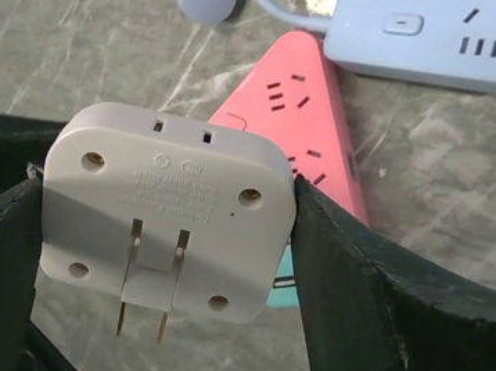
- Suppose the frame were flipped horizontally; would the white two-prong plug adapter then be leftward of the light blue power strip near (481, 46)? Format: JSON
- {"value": "no"}
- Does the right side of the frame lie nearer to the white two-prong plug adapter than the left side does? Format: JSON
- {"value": "no"}
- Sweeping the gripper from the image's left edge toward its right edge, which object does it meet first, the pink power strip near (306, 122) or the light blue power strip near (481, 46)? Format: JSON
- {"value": "the pink power strip"}
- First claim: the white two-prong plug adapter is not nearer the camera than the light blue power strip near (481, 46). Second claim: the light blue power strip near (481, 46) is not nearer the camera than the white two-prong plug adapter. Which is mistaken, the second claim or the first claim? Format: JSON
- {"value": "the first claim"}
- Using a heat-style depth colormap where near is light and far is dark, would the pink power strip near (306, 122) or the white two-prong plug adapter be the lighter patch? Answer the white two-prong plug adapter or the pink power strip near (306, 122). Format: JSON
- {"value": "the white two-prong plug adapter"}
